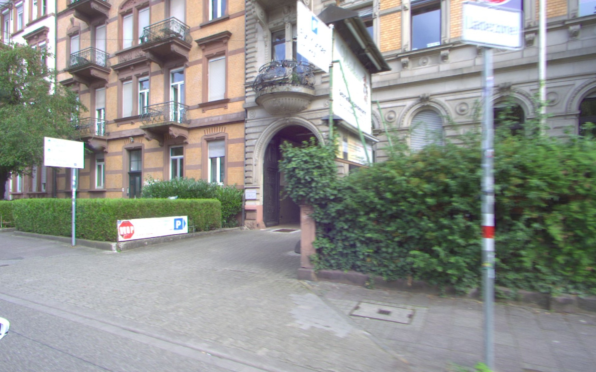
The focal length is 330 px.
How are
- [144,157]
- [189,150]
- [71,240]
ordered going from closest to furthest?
[71,240] → [189,150] → [144,157]

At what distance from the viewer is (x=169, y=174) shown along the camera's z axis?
1634cm

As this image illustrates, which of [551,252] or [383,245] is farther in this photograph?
[383,245]

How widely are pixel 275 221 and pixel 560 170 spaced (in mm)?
11693

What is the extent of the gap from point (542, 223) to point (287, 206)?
41.4ft

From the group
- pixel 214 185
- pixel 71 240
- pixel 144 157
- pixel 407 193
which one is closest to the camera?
pixel 407 193

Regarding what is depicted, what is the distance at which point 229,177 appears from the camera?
14337mm

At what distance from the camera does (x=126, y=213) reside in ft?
29.8

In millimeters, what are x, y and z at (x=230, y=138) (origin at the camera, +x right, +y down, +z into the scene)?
(-2982, -2010, 14411)

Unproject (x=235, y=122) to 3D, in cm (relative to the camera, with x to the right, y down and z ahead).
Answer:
(-269, -263, 1423)

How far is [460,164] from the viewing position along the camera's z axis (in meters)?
4.54

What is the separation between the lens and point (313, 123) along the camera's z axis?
1233cm

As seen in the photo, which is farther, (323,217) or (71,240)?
(71,240)

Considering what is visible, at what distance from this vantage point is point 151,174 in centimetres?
1679

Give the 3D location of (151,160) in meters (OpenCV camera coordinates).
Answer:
(-7.50, -1.25, 16.80)

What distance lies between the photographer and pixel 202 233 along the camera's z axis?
1143 centimetres

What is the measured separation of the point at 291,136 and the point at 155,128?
650 cm

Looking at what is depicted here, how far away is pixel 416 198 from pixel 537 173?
58.7 inches

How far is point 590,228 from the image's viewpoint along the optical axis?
3.96 meters

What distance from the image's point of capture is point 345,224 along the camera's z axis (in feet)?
17.6

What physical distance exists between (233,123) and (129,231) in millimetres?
6733

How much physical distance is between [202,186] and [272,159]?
3.22 metres

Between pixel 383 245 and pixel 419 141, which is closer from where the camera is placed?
pixel 383 245
